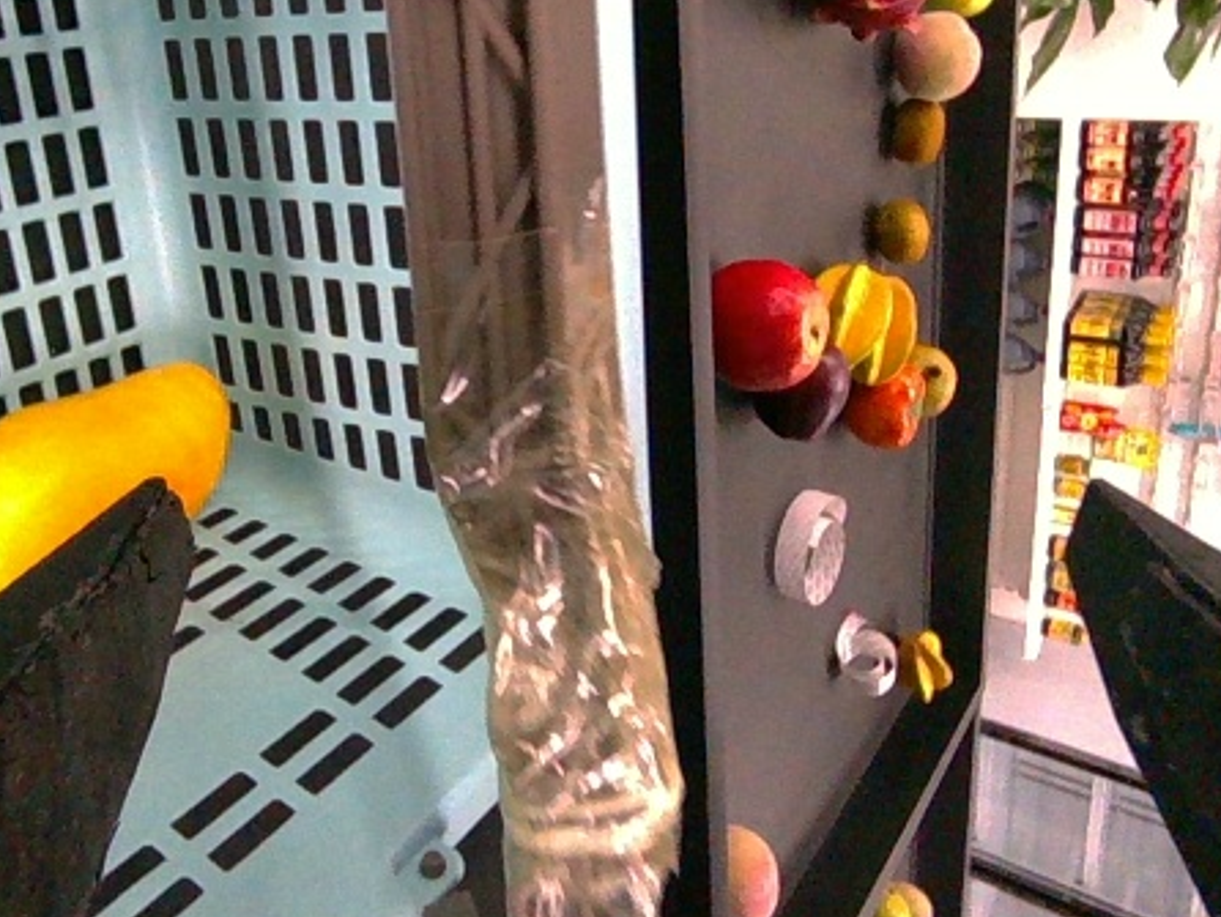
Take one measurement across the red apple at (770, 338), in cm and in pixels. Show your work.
Actual size ≈ 9.6 cm
Endpoints: (770, 261), (770, 390)
Size in the image = 390 - 261 = 129 px
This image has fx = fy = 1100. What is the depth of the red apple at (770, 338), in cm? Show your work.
Distance from the camera = focal length * actual size / size in the image = 1100 * 9.6 / 129 = 81.9 cm
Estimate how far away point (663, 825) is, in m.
0.101
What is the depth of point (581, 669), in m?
0.096
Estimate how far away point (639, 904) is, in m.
0.103
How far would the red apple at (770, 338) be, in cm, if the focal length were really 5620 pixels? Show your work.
Distance from the camera = focal length * actual size / size in the image = 5620 * 9.6 / 129 = 418.2 cm
